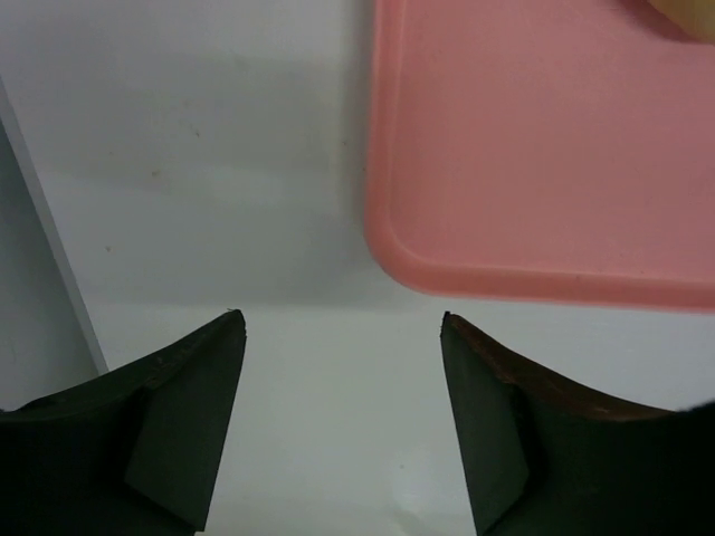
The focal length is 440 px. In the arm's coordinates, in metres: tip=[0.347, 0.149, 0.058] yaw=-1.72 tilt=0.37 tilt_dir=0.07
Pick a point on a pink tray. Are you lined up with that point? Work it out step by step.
Pink tray: pixel (542, 166)
Spot straight below the gripper: (355, 256)
Error right in the picture ≈ 0.072 m
Error up in the picture ≈ 0.041 m
Picture right, in the arm's axes = (cos(yaw), sin(yaw)) = (cos(-1.72), sin(-1.72)) = (-0.149, -0.989)
Picture up, in the arm's axes = (-sin(yaw), cos(yaw)) = (0.989, -0.149)
Move = error right × picture right + error up × picture up = 0.072 × (-0.149, -0.989) + 0.041 × (0.989, -0.149) = (0.030, -0.077) m
Target = tip + move = (0.347, 0.149) + (0.030, -0.077) = (0.377, 0.072) m
Length of the move = √(0.030² + (-0.077)²) = 0.083 m
Lined up (within 0.02 m)? 0.083 ≥ 0.02, so no
